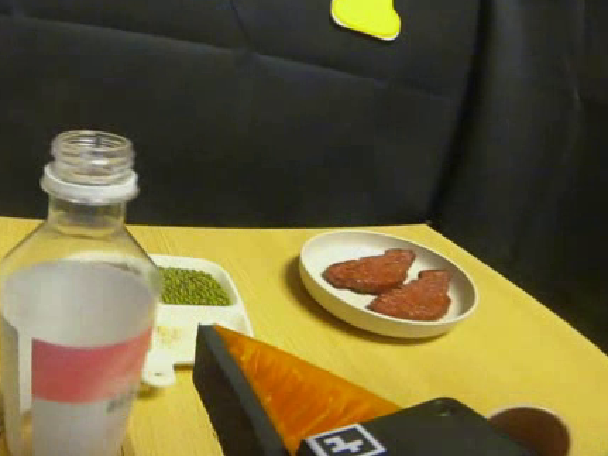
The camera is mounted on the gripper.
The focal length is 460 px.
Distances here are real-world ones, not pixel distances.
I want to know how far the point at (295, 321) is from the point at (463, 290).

approximately 19.6 cm

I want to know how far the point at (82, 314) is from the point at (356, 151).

approximately 69.1 cm

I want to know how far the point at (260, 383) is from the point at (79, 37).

approximately 51.0 cm

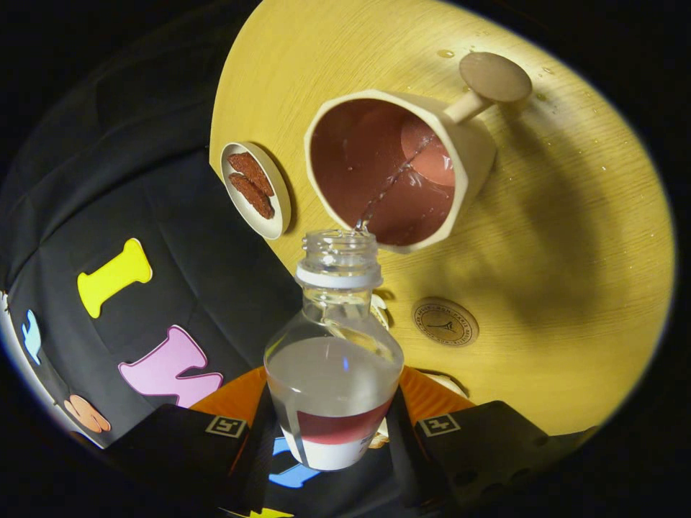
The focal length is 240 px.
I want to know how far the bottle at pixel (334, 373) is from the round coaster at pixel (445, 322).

approximately 27.3 cm

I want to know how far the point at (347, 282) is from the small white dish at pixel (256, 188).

approximately 37.5 cm

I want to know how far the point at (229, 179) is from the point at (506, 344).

approximately 59.6 cm

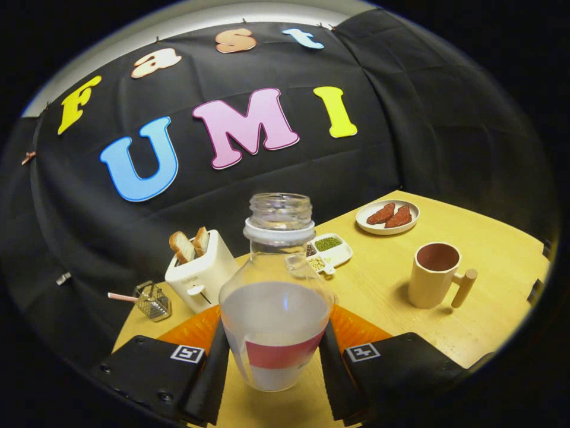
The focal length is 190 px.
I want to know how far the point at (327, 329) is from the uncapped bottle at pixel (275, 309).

approximately 4.3 cm

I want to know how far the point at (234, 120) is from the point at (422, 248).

approximately 69.1 cm

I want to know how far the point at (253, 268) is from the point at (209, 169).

approximately 61.1 cm

